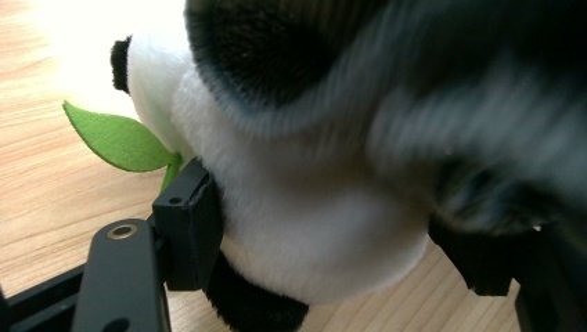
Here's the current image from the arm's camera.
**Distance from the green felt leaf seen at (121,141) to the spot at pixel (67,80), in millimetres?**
About 129 mm

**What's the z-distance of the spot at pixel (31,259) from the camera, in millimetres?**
About 126 mm

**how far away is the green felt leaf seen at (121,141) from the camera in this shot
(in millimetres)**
About 106 mm

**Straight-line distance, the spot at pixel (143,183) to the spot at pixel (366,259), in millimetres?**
About 125 mm

